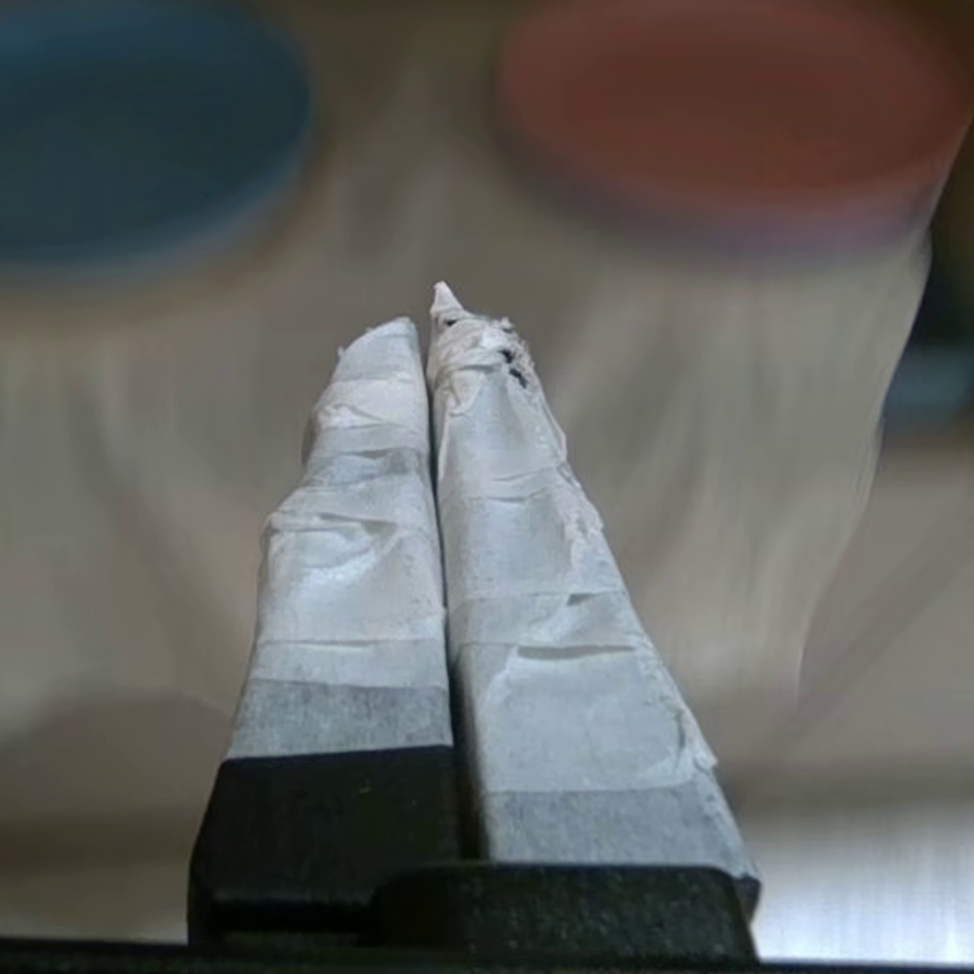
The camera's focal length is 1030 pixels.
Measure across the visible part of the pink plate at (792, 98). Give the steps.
True size ≈ 18.9 cm
Edge pixels: (502, 61), (968, 122)
Size in the image = √((968 − 502)² + (122 − 61)²) = 470 px
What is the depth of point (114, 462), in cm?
37.3
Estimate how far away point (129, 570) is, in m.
0.392
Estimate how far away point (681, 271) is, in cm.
38.7
